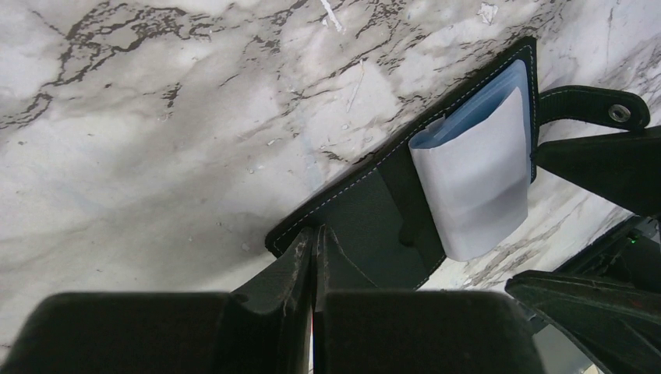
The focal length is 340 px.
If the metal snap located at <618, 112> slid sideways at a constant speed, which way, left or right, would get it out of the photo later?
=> left
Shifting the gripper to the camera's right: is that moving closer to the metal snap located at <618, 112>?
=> yes
